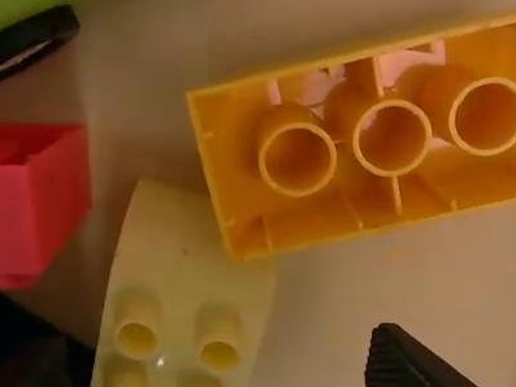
Gripper needs to go left or right to reach the block seen at column 348, row 143?
A: left
B: right
B: right
As the gripper's camera sees it, which way, up or down, to aim at the block seen at column 348, row 143?
A: down
B: up
B: up
The block seen at column 348, row 143 is how far from the camera?
A: 237 millimeters
B: 90 millimeters
C: 55 millimeters
D: 146 millimeters
B: 90 millimeters
